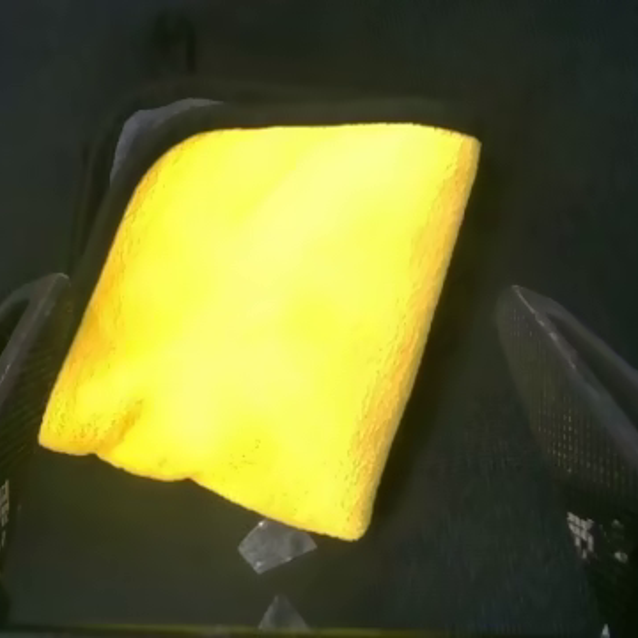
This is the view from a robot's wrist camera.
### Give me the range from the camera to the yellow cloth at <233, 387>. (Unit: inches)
7.6 in

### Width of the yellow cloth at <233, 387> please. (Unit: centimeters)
11.1 cm

